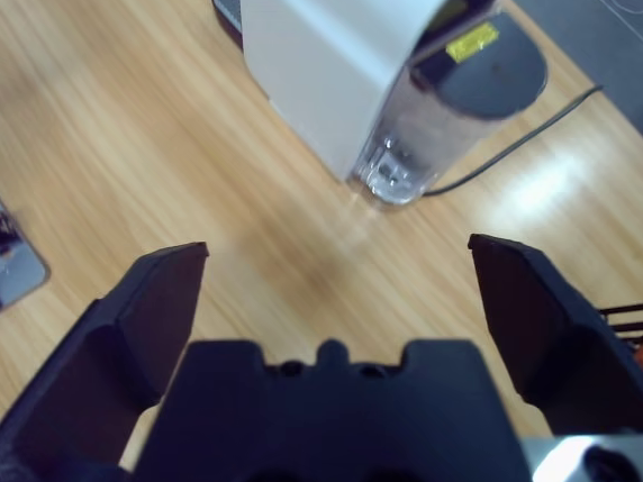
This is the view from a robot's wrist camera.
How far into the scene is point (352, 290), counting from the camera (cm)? 33 centimeters.
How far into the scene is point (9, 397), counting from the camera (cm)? 26 centimeters.
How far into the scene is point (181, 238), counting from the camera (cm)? 32 centimeters.
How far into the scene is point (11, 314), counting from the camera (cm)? 28 centimeters.
